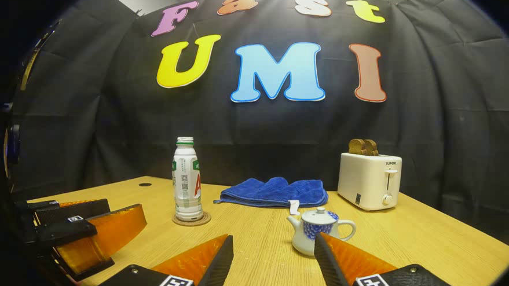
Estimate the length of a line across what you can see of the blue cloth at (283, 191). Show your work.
True size ≈ 32.2 cm
Opposite edges: (221, 192), (325, 191)
Size in the image = sqrt((325 - 221)^2 + (192 - 191)^2) = 104 px
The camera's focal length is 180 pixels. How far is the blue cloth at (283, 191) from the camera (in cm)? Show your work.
Depth = focal length * true size / size in the image = 180 * 32.2 / 104 = 55.7 cm
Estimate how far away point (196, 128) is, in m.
0.717
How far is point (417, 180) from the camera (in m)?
0.567
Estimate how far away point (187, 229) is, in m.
0.335
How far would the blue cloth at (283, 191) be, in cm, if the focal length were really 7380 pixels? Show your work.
Depth = focal length * true size / size in the image = 7380 * 32.2 / 104 = 2285.0 cm
